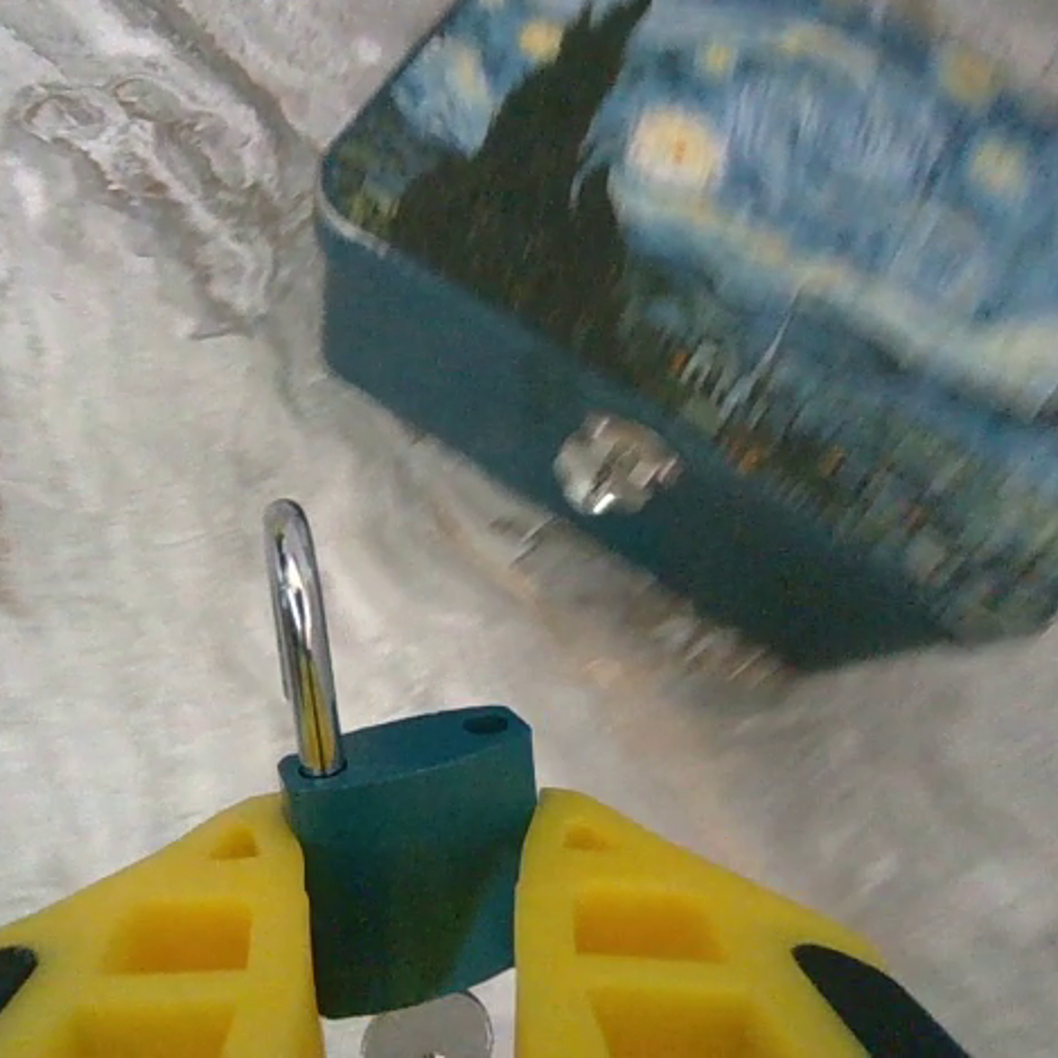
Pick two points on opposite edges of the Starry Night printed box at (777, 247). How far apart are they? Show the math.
Actual size ≈ 14.3 cm
Opposite edges: (594, 533), (917, 30)
Size in pixels = sqrt((917 - 594)^2 + (533 - 30)^2) = 598 px
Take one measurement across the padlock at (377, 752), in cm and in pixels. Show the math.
Actual size ≈ 2.4 cm
Opposite edges: (283, 762), (530, 738)
Size in pixels = sqrt((530 - 283)^2 + (762 - 738)^2) = 248 px
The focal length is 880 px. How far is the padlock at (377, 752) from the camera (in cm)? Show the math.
Depth = focal length * actual size / size in pixels = 880 * 2.4 / 248 = 8.5 cm
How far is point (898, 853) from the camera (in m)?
0.227
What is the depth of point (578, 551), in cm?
24.2
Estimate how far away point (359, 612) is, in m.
0.231
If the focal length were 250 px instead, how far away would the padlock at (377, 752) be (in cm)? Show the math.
Depth = focal length * actual size / size in pixels = 250 * 2.4 / 248 = 2.4 cm
